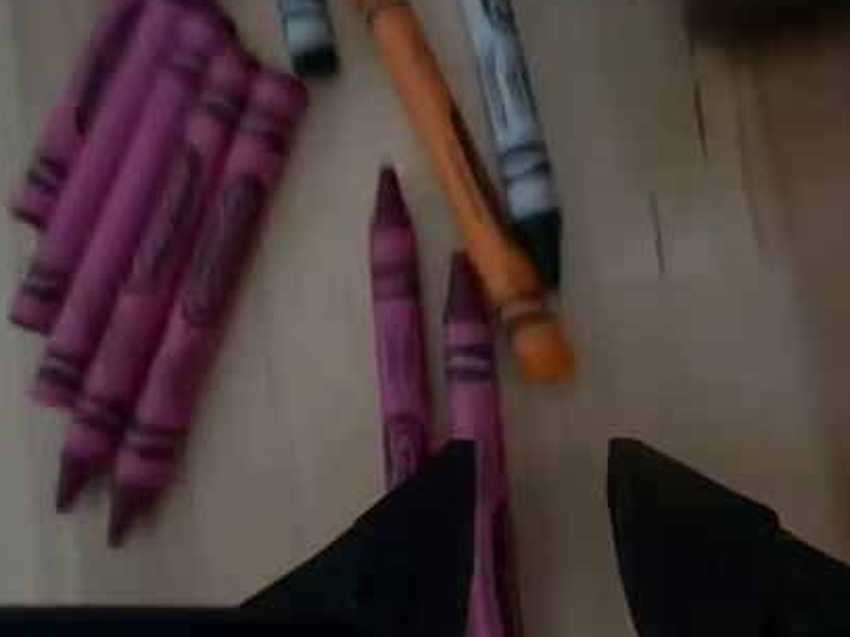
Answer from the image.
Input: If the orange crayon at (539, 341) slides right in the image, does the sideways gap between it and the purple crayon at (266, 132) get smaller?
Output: No
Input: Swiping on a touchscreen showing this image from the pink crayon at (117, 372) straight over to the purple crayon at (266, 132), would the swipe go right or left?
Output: Right
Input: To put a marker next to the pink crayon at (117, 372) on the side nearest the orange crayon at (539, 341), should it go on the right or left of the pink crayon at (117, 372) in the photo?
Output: Right
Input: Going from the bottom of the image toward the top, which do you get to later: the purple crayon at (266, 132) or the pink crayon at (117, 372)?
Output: The purple crayon
